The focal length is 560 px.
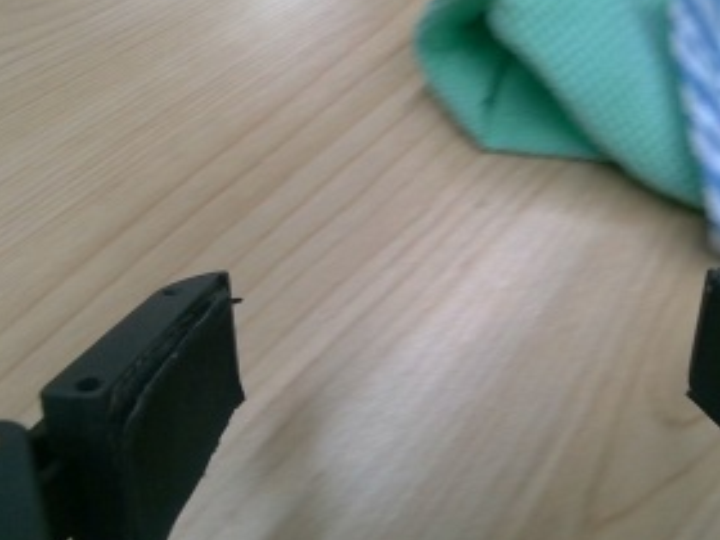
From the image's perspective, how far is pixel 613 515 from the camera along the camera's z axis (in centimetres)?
11.1

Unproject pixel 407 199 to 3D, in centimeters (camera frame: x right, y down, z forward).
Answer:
(1.3, -1.9, 15.0)

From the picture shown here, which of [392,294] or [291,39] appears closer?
[392,294]

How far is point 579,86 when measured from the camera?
0.139m

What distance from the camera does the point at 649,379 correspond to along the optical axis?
123 mm

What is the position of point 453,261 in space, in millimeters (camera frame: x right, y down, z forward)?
(24, -2, 141)

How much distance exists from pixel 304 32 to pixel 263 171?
0.055 m

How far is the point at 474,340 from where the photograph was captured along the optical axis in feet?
0.429

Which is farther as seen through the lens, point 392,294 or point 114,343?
point 392,294

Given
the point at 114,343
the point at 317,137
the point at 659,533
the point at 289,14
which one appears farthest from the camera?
the point at 289,14

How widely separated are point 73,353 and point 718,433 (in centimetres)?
14.9

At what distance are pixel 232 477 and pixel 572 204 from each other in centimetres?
10.7

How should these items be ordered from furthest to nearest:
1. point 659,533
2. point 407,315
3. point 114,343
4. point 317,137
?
point 317,137 → point 407,315 → point 659,533 → point 114,343

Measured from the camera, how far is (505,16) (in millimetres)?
139

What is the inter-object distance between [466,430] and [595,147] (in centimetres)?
8.5

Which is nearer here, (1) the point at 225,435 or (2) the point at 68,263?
(1) the point at 225,435

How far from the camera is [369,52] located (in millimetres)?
176

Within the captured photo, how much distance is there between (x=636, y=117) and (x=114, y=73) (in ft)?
0.509

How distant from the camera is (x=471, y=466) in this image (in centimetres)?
11.8

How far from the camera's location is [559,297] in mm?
134

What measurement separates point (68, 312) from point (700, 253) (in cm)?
16.0

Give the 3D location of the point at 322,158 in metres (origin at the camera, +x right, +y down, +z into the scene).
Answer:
(-0.010, -0.032, 0.159)

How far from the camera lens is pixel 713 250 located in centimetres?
13.5
